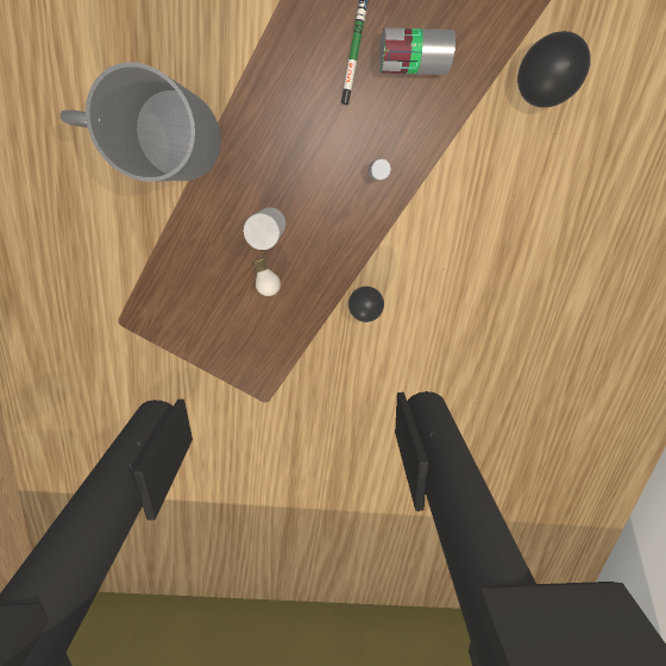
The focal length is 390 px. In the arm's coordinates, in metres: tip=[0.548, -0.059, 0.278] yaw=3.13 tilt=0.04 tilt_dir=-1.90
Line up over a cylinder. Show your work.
Cylinder: pixel (264, 228)
Spot straight below the gripper: (311, 246)
Gap right in the image ≈ -0.039 m
Gap up in the image ≈ 0.029 m
Image right, in the arm's axes = (cos(yaw), sin(yaw)) = (cos(3.13), sin(3.13)) = (-1.000, 0.012)
Image up, in the arm's axes = (-sin(yaw), cos(yaw)) = (-0.012, -1.000)
Move = gap right × image right + gap up × image up = -0.039 × (-1.000, 0.012) + 0.029 × (-0.012, -1.000) = (0.039, -0.029) m
Goal = tip + move = (0.548, -0.059) + (0.039, -0.029) = (0.587, -0.088) m
Distance to move = √(0.039² + (-0.029)²) = 0.049 m
Lined up already (within 0.02 m)? 0.049 ≥ 0.02, so no
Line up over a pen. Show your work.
Pen: pixel (355, 51)
Spot straight below the gripper: (311, 246)
Gap right in the image ≈ 0.047 m
Gap up in the image ≈ 0.176 m
Image right, in the arm's axes = (cos(yaw), sin(yaw)) = (cos(3.13), sin(3.13)) = (-1.000, 0.012)
Image up, in the arm's axes = (-sin(yaw), cos(yaw)) = (-0.012, -1.000)
Move = gap right × image right + gap up × image up = 0.047 × (-1.000, 0.012) + 0.176 × (-0.012, -1.000) = (-0.049, -0.175) m
Goal = tip + move = (0.548, -0.059) + (-0.049, -0.175) = (0.499, -0.234) m
Distance to move = √((-0.049)² + (-0.175)²) = 0.182 m
Lined up already (within 0.02 m)? 0.182 ≥ 0.02, so no
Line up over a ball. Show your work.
Ball: pixel (365, 303)
Spot straight below the gripper: (311, 246)
Gap right in the image ≈ 0.056 m
Gap up in the image ≈ -0.054 m
Image right, in the arm's axes = (cos(yaw), sin(yaw)) = (cos(3.13), sin(3.13)) = (-1.000, 0.012)
Image up, in the arm's axes = (-sin(yaw), cos(yaw)) = (-0.012, -1.000)
Move = gap right × image right + gap up × image up = 0.056 × (-1.000, 0.012) + (-0.054) × (-0.012, -1.000) = (-0.055, 0.055) m
Goal = tip + move = (0.548, -0.059) + (-0.055, 0.055) = (0.493, -0.004) m
Distance to move = √((-0.055)² + 0.055²) = 0.078 m
Lined up already (within 0.02 m)? 0.078 ≥ 0.02, so no
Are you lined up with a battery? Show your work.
Battery: pixel (416, 51)
Spot straight below the gripper: (311, 246)
Gap right in the image ≈ 0.098 m
Gap up in the image ≈ 0.169 m
Image right, in the arm's axes = (cos(yaw), sin(yaw)) = (cos(3.13), sin(3.13)) = (-1.000, 0.012)
Image up, in the arm's axes = (-sin(yaw), cos(yaw)) = (-0.012, -1.000)
Move = gap right × image right + gap up × image up = 0.098 × (-1.000, 0.012) + 0.169 × (-0.012, -1.000) = (-0.100, -0.168) m
Goal = tip + move = (0.548, -0.059) + (-0.100, -0.168) = (0.448, -0.227) m
Distance to move = √((-0.100)² + (-0.168)²) = 0.196 m
Lined up (within 0.02 m)? 0.196 ≥ 0.02, so no
